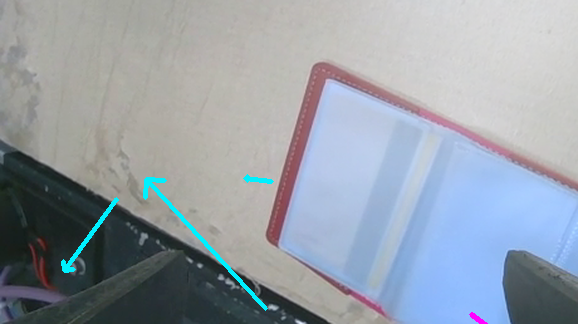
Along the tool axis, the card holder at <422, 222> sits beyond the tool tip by 3 in.
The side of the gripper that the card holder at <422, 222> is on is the right.
